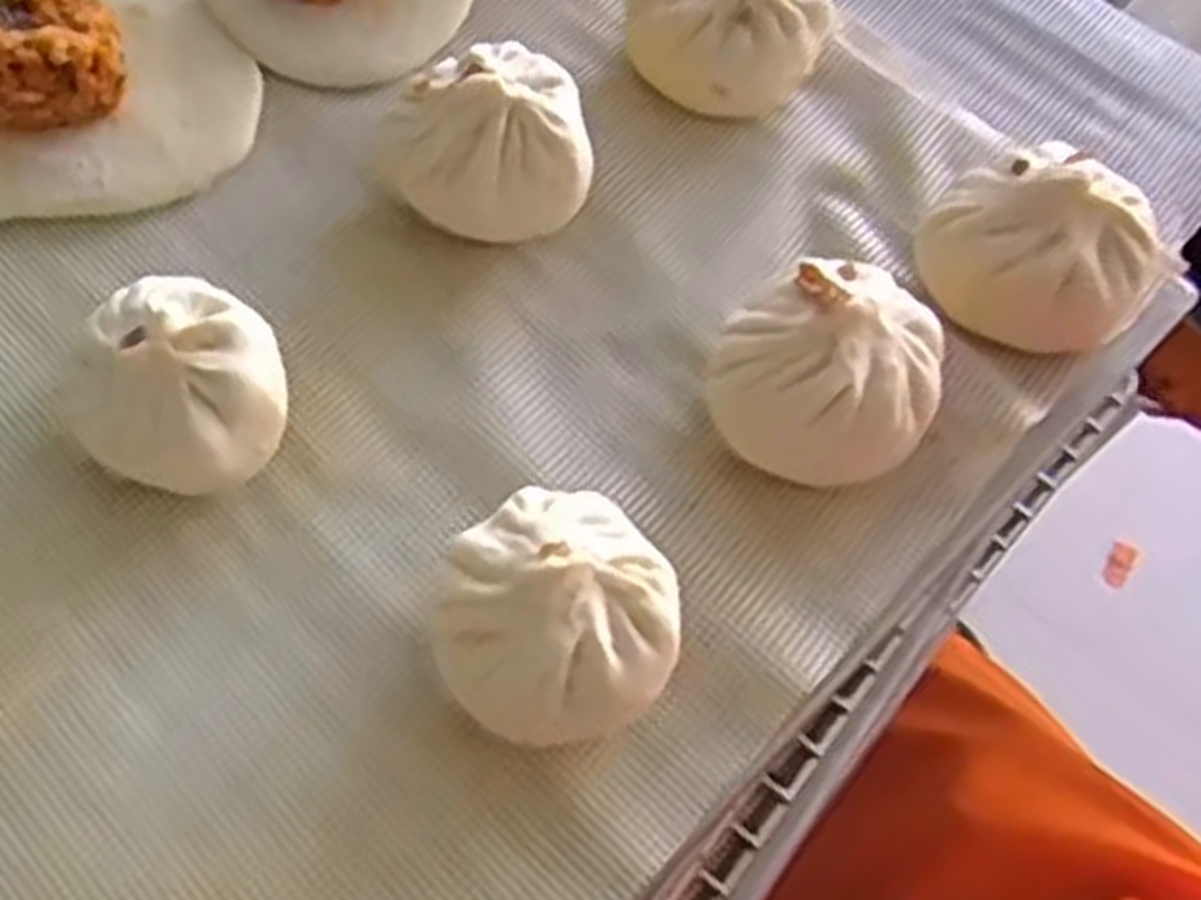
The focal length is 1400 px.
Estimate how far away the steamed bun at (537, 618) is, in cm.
31.1
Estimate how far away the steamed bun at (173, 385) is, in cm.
33.6
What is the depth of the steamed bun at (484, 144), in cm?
38.0
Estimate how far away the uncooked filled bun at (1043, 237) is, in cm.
37.3
